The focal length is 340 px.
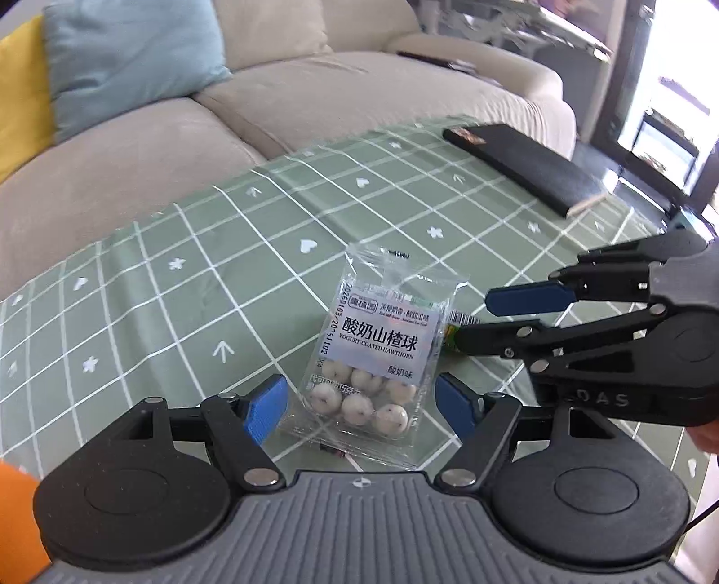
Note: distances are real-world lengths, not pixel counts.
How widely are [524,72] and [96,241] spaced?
107.7cm

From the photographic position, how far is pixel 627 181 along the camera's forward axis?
1.494 m

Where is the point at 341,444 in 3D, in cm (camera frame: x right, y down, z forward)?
(-1.0, 7.3, 15.8)

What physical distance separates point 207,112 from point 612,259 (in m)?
0.625

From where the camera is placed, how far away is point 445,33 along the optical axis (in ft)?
3.613

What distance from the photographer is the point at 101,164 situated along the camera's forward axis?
34.6cm

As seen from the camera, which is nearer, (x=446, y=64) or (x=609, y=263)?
(x=609, y=263)

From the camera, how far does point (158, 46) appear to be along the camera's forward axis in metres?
0.465

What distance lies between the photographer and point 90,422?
0.484 ft

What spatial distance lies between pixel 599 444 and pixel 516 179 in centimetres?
34.7

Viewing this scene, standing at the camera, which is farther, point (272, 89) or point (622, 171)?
point (622, 171)

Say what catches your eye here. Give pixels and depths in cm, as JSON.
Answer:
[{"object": "green cloth", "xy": [180, 252], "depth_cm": 24.3}, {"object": "hawthorn bag", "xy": [375, 360], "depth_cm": 15.5}]

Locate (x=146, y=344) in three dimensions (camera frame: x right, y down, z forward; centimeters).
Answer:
(-14.2, 2.9, 18.7)

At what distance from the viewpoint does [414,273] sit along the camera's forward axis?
0.235m

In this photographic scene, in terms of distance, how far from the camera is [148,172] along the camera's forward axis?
336 mm

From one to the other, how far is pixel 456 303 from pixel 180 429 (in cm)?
18.5

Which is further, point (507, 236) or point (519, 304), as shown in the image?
point (507, 236)

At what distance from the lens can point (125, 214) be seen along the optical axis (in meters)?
0.291
